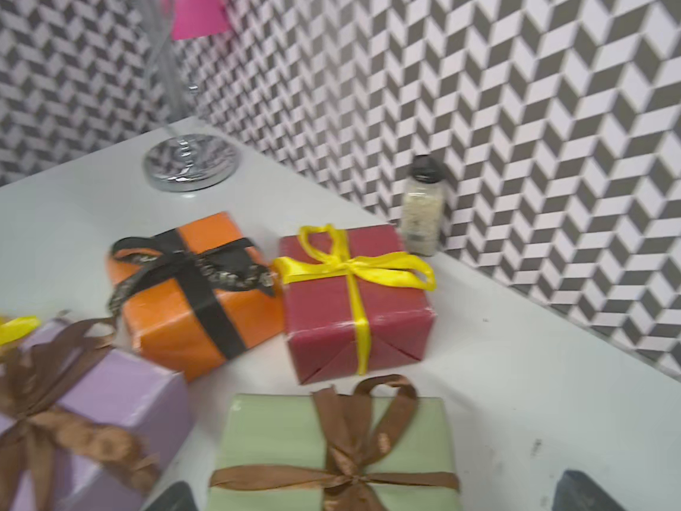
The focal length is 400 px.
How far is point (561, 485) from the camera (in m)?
0.078
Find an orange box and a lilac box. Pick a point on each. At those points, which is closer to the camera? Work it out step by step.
Orange box: pixel (196, 323), depth ≈ 37.0 cm
Lilac box: pixel (129, 393), depth ≈ 30.0 cm
Comparison: 30.0 < 37.0
Closer: lilac box
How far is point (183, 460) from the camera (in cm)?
34.6
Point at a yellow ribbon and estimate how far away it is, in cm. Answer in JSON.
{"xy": [386, 268], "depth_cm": 40.7}
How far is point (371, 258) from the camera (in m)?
0.421
